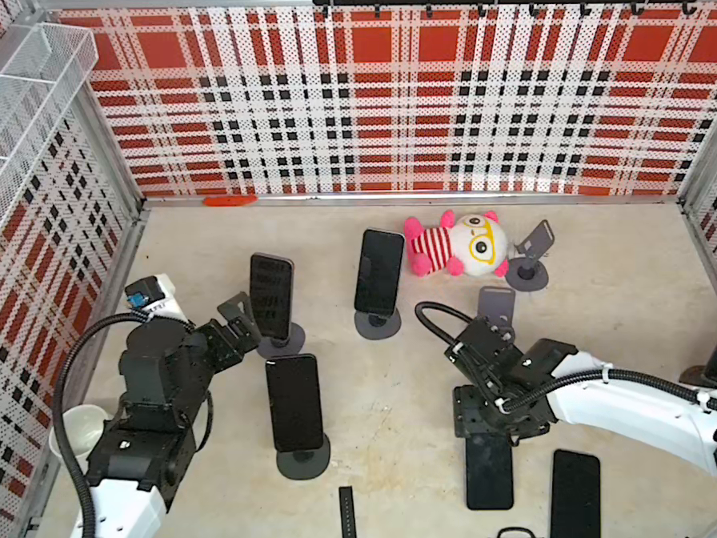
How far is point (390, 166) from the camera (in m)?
1.24
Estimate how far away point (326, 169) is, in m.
1.24
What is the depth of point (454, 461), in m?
0.90
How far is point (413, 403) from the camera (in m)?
0.95
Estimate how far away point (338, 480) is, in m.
0.87
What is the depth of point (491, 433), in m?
0.78
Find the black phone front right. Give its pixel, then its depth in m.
(574, 481), 0.855 m
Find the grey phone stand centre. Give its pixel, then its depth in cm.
(496, 302), 96.1 cm
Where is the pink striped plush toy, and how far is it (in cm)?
(476, 244), 105.8 cm
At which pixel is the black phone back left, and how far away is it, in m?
(272, 277), 0.924 m
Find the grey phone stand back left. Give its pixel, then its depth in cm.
(294, 346), 101.3 cm
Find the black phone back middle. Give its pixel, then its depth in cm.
(381, 258), 94.6 cm
